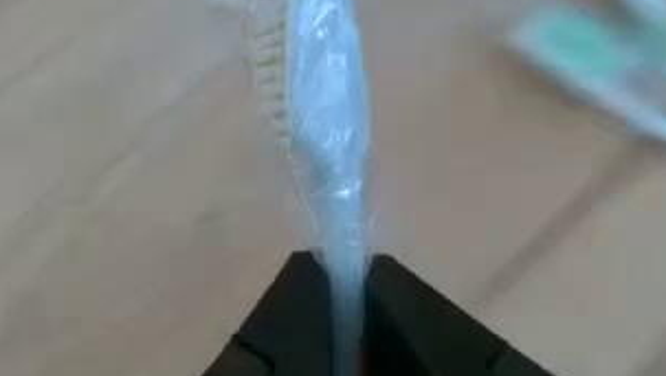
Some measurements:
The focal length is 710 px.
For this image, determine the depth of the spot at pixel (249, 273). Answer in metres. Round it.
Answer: It's roughly 0.18 metres from the lens.
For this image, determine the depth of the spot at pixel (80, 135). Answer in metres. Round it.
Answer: It's roughly 0.18 metres from the lens.
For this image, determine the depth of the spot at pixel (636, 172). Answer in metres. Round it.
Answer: It's roughly 0.21 metres from the lens.
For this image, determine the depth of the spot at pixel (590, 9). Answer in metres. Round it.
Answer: It's roughly 0.21 metres from the lens.
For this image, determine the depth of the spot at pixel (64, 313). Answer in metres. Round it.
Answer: It's roughly 0.17 metres from the lens.
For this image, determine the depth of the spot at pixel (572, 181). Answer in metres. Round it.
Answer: It's roughly 0.21 metres from the lens.
